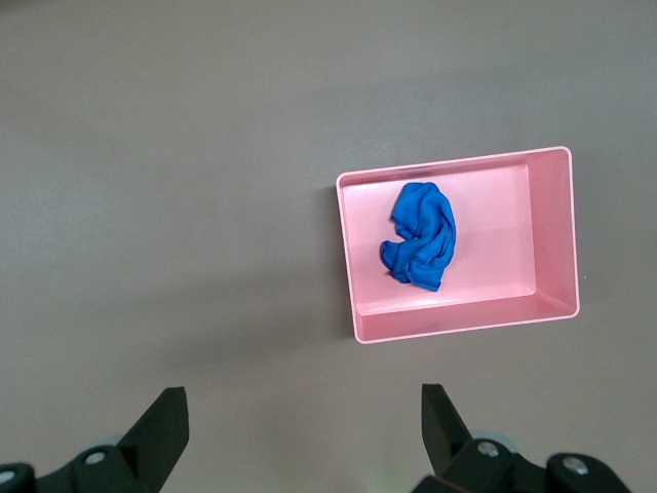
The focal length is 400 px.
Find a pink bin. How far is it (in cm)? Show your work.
Location: (452, 324)
Edge pixels: (345, 259), (573, 232)
Size in pixels = √((573 - 345)² + (259 - 232)²) = 230 px
Real size ≈ 33.3 cm
Depth = focal length · real size / size in pixels = 400 · 33.3 / 230 = 57.9 cm
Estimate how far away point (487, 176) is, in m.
0.63
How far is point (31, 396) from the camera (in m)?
0.67
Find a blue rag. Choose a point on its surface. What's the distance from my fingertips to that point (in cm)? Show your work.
Where the fingertips would meet: pixel (304, 392), depth ≈ 16.4 cm
Blue rag: pixel (420, 234), depth ≈ 61.3 cm
Ahead = object depth - fingertip depth = 61.3 - 16.4 = 44.9 cm
Right of the fingertips ≈ 14.8 cm
Down from the fingertips ≈ -8.0 cm
Total distance = √(ahead² + right² + down²) = √(44.9² + 14.8² + (-8.0)²) = 47.9 cm
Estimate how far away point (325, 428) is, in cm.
67.8
